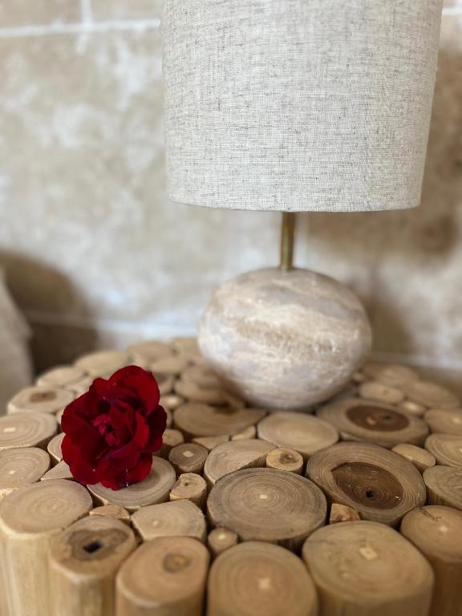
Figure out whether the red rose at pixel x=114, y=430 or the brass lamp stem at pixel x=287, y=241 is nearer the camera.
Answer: The red rose
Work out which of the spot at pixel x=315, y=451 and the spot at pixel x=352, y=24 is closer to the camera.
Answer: The spot at pixel x=352, y=24
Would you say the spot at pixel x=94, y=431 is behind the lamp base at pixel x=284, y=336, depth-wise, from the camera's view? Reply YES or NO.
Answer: NO
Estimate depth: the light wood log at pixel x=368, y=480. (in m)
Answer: ~0.547 m
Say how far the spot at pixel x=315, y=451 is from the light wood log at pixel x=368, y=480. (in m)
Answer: ~0.052 m
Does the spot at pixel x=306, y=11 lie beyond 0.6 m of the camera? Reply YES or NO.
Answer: NO
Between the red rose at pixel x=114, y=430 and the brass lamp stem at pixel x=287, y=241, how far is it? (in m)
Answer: ~0.234 m
